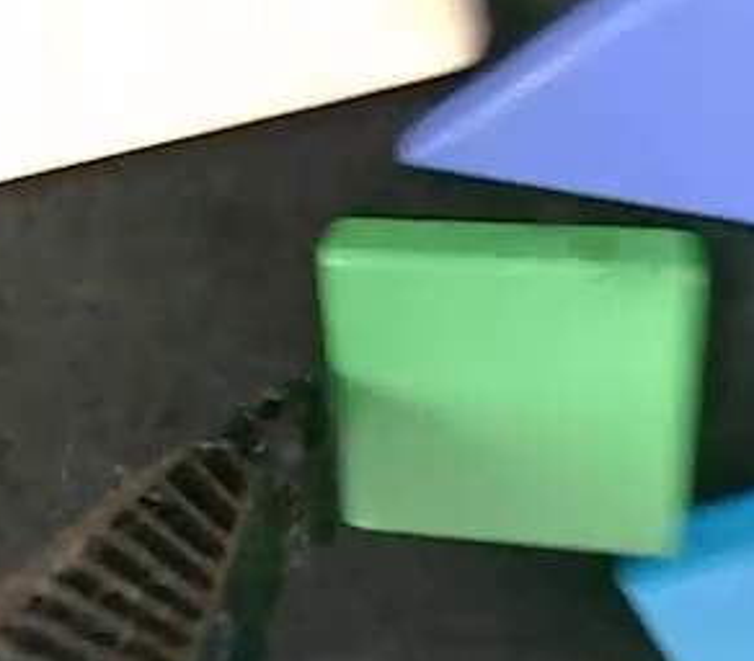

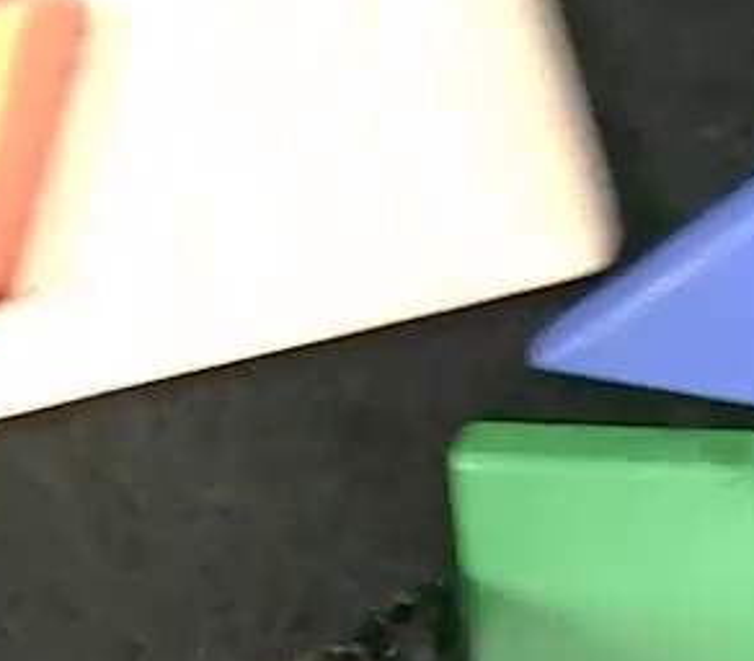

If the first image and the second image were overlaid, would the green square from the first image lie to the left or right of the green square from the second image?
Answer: left
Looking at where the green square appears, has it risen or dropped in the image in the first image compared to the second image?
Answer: risen
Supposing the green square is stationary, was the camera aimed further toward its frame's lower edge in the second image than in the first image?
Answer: no
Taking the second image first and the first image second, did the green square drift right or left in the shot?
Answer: left
